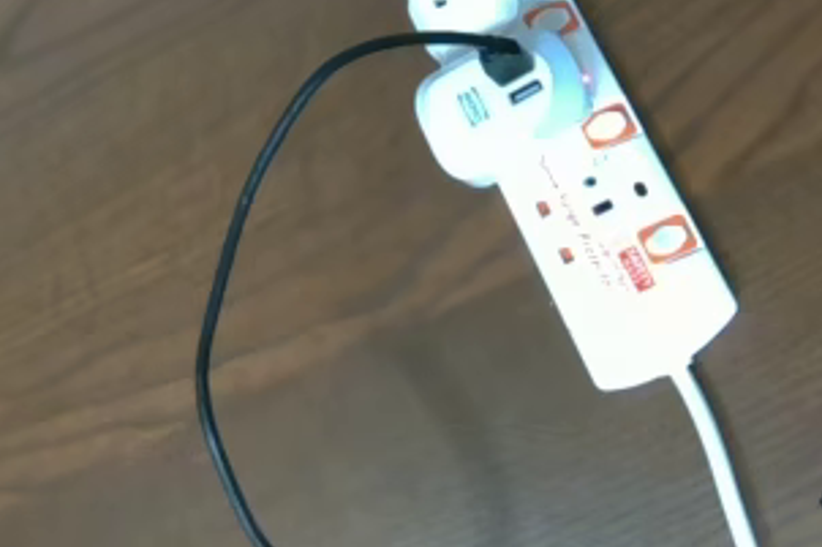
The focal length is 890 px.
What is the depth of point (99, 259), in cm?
48.2
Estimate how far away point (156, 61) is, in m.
0.488
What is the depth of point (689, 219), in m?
0.368
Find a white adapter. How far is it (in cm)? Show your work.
Pixel: (534, 131)
Edge pixels: (581, 352), (723, 275)
Span in pixels = √((723 - 581)² + (352 - 275)²) = 162 px
Actual span ≈ 6.6 cm
Depth = focal length × actual span / span in pixels = 890 × 6.6 / 162 = 36.3 cm
